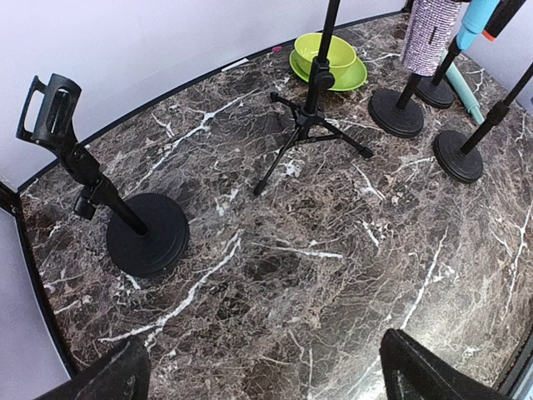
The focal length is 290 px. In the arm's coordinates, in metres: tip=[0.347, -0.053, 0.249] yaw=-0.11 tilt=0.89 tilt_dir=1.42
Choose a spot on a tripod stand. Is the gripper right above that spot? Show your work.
Tripod stand: at (308, 116)
Spot straight below the gripper: (256, 342)
Gap right in the picture ≈ 0.066 m
Gap up in the picture ≈ 0.260 m
Picture right, in the arm's axes = (cos(yaw), sin(yaw)) = (cos(-0.11), sin(-0.11)) = (0.994, -0.110)
Picture up, in the arm's axes = (-sin(yaw), cos(yaw)) = (0.110, 0.994)
Move = gap right * picture right + gap up * picture up = 0.066 * (0.994, -0.110) + 0.260 * (0.110, 0.994) = (0.094, 0.251) m
Goal = tip + move = (0.347, -0.053) + (0.094, 0.251) = (0.441, 0.198) m
Length of the move = sqrt(0.094^2 + 0.251^2) = 0.268 m
Lined up (within 0.02 m)? 0.268 >= 0.02, so no
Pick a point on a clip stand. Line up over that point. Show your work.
Clip stand: at (146, 237)
Spot straight below the gripper: (256, 342)
Gap right in the picture ≈ -0.136 m
Gap up in the picture ≈ 0.121 m
Picture right, in the arm's axes = (cos(yaw), sin(yaw)) = (cos(-0.11), sin(-0.11)) = (0.994, -0.110)
Picture up, in the arm's axes = (-sin(yaw), cos(yaw)) = (0.110, 0.994)
Move = gap right * picture right + gap up * picture up = -0.136 * (0.994, -0.110) + 0.121 * (0.110, 0.994) = (-0.122, 0.135) m
Goal = tip + move = (0.347, -0.053) + (-0.122, 0.135) = (0.225, 0.082) m
Length of the move = sqrt((-0.122)^2 + 0.135^2) = 0.182 m
Already lined up (within 0.02 m)? 0.182 >= 0.02, so no
